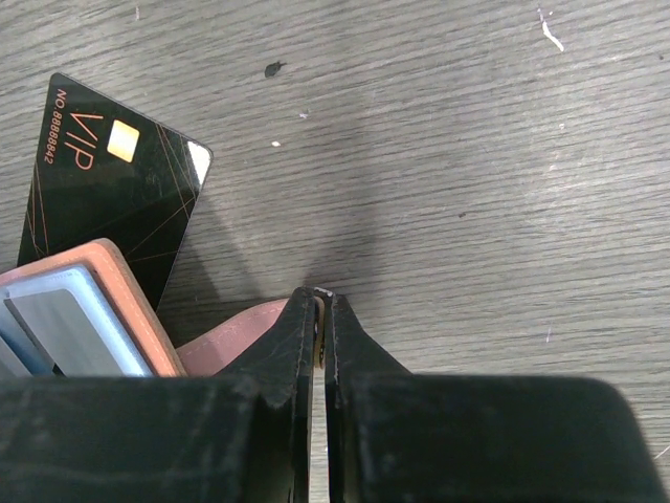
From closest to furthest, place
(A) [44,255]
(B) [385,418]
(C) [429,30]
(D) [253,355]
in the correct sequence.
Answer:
(B) [385,418]
(D) [253,355]
(C) [429,30]
(A) [44,255]

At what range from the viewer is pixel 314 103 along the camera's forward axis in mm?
127

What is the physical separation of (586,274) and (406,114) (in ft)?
0.237

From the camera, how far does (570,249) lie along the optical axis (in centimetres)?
13.4

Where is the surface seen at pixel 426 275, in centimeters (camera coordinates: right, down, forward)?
(2.9, 0.7, 14.4)

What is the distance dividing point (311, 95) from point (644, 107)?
8.7 cm

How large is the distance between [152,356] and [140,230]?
0.144ft

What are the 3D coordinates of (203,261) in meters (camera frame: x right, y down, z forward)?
(-0.044, 0.003, 0.153)

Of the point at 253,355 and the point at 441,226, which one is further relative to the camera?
the point at 441,226

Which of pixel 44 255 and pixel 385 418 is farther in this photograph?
pixel 44 255

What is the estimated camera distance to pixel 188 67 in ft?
0.420

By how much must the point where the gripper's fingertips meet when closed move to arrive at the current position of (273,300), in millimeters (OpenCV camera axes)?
(-16, -1, 6)

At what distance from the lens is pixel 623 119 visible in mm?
118

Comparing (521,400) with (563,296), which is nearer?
(521,400)

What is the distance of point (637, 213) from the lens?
0.127 meters

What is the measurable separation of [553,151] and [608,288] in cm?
4.7

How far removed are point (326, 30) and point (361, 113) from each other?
2.3cm

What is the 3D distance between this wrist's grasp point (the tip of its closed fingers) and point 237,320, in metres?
0.031

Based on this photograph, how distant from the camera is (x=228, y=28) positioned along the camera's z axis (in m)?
0.123

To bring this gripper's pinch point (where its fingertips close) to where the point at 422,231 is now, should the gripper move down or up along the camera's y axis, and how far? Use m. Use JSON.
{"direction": "up", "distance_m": 0.024}

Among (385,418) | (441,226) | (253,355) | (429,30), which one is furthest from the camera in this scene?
(441,226)

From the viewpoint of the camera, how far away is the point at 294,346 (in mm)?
97

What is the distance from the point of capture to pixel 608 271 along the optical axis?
135mm

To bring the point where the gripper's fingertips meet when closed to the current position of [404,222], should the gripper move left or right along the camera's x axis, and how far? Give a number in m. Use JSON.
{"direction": "right", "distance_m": 0.026}

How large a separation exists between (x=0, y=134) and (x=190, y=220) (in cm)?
6.7

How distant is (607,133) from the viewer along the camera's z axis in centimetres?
12.0

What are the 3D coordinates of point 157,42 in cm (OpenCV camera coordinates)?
(-5.0, -5.9, 12.7)
